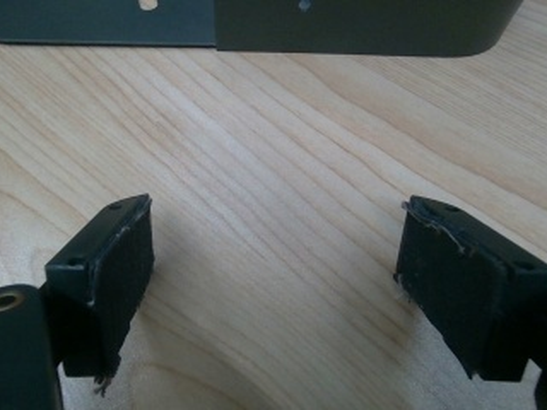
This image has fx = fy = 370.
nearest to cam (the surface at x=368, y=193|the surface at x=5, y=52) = the surface at x=368, y=193
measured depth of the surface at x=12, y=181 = 11.2 centimetres
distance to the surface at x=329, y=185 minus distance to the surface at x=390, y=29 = -2.1 centimetres
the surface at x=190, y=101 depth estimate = 13.4 centimetres
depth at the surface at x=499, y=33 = 15.3 centimetres
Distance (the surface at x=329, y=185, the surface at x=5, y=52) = 13.9 centimetres
